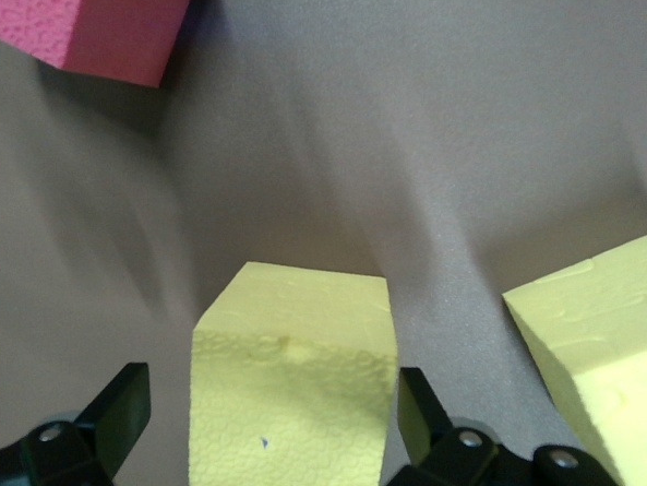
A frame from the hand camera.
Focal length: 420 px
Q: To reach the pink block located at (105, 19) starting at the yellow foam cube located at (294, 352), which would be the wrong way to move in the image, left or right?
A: Right
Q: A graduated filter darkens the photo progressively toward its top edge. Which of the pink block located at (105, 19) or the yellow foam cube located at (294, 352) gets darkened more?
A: The pink block
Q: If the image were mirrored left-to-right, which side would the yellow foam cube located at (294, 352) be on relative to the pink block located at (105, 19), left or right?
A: Left
